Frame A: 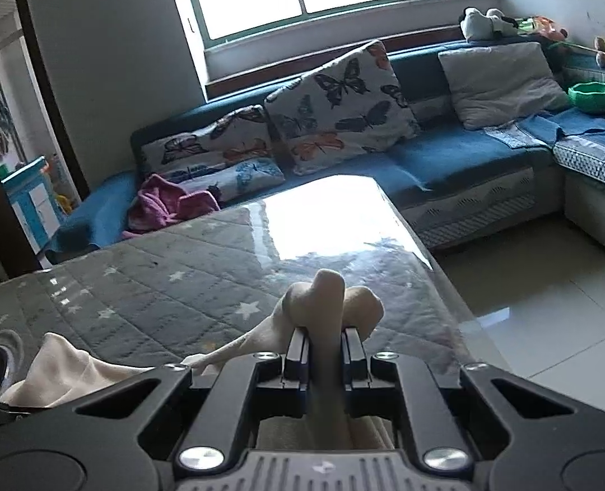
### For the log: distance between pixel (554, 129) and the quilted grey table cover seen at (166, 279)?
1.58 meters.

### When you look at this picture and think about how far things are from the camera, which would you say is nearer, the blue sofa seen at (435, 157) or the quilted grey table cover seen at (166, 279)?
The quilted grey table cover.

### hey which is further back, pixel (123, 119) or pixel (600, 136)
Pixel (123, 119).

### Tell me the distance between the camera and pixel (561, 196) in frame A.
1.40 meters.

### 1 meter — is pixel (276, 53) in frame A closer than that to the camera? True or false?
False.

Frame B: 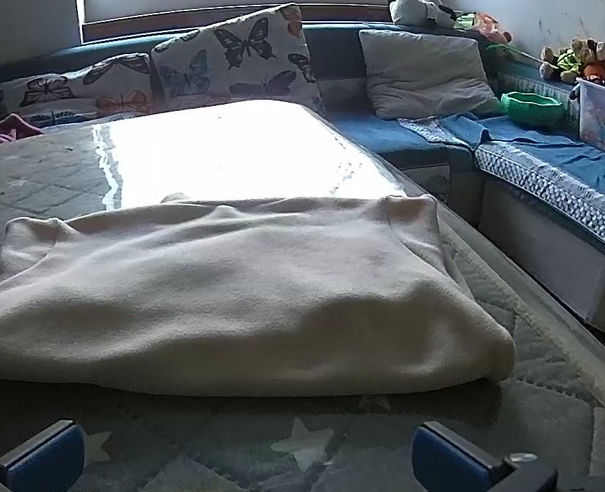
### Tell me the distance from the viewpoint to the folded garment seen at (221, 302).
0.23 meters.

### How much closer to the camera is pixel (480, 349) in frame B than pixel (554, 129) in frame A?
1.20 meters.

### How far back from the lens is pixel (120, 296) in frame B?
0.23 meters.

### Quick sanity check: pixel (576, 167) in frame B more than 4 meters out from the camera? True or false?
False.

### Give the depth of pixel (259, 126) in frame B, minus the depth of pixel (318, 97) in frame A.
-1.18 meters.

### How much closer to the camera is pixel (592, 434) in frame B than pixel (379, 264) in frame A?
0.22 meters.

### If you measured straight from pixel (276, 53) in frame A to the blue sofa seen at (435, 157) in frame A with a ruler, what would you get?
1.42 meters.

